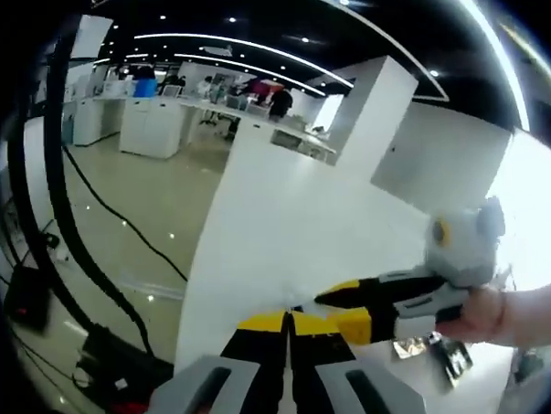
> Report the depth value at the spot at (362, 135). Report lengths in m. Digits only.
2.34
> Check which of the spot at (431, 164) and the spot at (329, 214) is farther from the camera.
spot at (431, 164)
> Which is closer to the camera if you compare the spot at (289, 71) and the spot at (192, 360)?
spot at (192, 360)
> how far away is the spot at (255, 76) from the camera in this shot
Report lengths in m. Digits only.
4.22
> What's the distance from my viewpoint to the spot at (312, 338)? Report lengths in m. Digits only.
0.07
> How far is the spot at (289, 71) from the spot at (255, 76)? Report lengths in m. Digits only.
0.88
